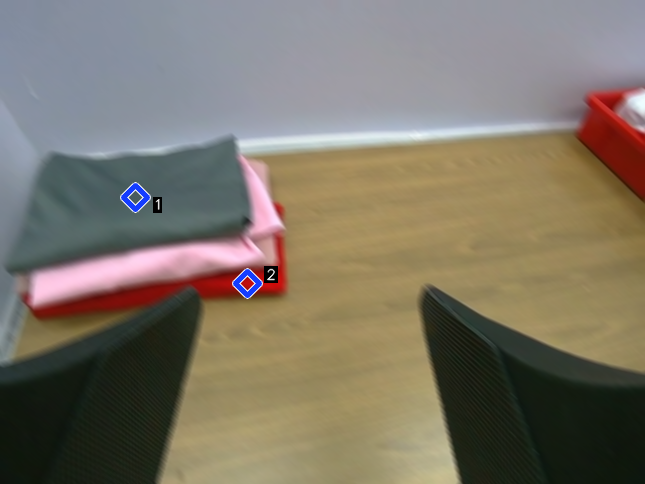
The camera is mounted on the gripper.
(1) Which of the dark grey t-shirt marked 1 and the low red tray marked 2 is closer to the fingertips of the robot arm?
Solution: The low red tray.
